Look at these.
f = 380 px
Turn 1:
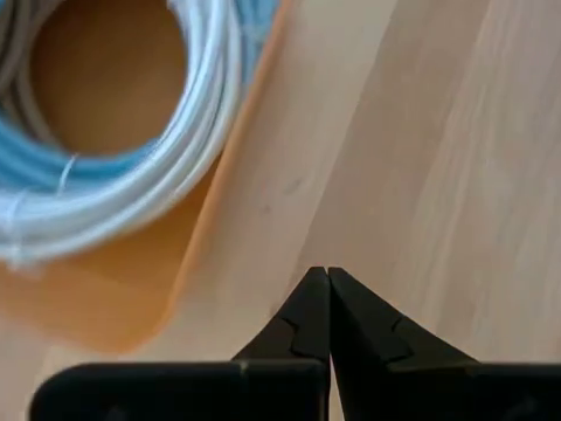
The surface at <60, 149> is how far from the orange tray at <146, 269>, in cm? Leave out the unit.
7
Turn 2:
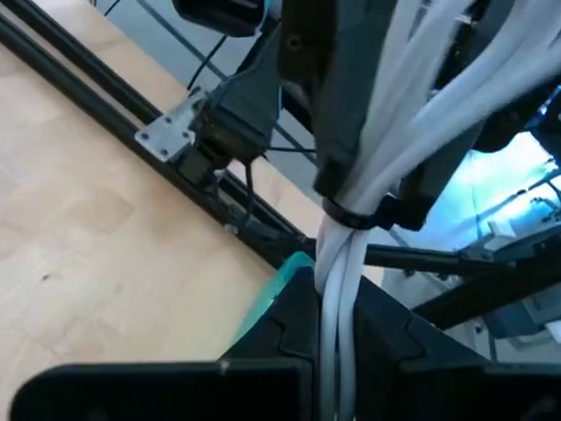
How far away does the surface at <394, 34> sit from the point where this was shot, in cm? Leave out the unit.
8
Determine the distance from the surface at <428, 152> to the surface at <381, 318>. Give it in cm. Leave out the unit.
4
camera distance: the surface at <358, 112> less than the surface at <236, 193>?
Yes
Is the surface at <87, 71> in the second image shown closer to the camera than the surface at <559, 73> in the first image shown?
No
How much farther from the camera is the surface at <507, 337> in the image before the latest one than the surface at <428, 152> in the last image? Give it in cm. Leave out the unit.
11
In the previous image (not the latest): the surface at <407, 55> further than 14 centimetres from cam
Yes
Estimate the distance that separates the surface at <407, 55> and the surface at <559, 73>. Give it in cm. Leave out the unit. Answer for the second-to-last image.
9
